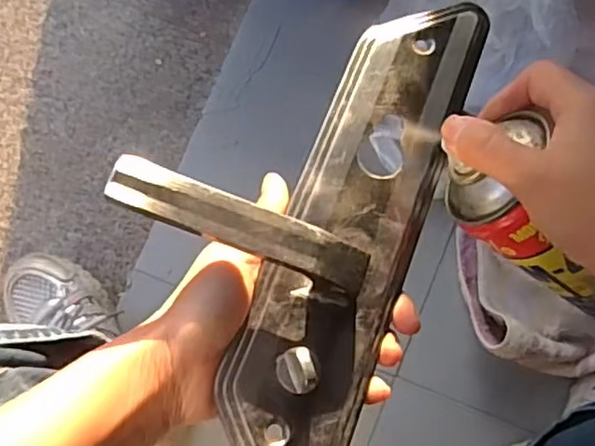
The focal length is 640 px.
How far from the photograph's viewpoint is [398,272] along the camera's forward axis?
310mm

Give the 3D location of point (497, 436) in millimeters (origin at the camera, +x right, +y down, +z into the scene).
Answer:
(205, 219, 643)

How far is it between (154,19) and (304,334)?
57.7 cm

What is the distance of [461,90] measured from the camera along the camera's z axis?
351 millimetres

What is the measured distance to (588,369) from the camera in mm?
632

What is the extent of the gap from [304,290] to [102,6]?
0.594 meters

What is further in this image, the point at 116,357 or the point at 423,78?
the point at 423,78

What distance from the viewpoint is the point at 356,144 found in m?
0.326

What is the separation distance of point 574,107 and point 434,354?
436 mm

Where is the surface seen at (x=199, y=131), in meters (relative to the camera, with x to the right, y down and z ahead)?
(-0.106, -0.100, 0.707)

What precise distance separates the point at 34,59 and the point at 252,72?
0.262m

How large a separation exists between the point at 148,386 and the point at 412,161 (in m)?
0.170

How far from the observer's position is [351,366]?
290 mm

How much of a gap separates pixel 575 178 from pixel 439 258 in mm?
418

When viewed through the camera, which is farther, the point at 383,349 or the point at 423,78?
the point at 423,78

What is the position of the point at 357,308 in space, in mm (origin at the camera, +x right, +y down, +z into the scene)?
(28, 40, 299)

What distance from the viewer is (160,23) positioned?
76.1cm

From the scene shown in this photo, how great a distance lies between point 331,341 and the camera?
293 millimetres

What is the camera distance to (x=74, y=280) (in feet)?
2.143

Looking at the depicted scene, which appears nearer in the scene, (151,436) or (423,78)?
(151,436)

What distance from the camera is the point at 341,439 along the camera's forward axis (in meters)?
0.279
